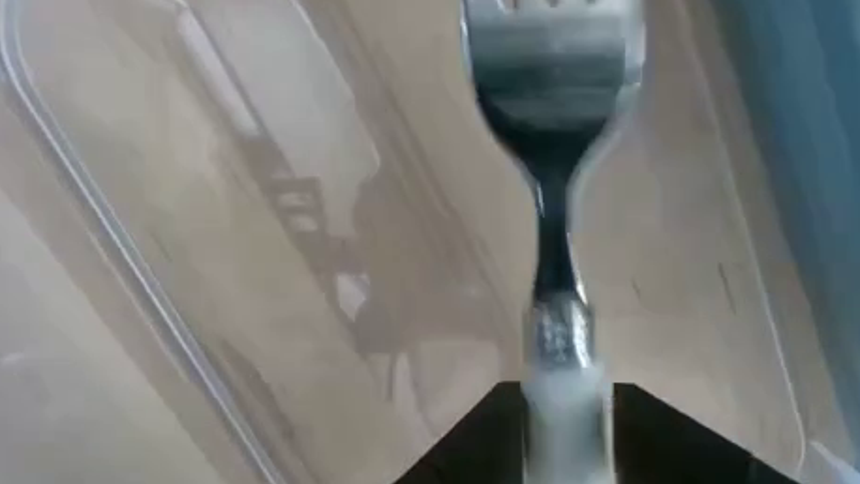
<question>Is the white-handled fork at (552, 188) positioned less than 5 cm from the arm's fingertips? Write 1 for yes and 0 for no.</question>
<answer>1</answer>
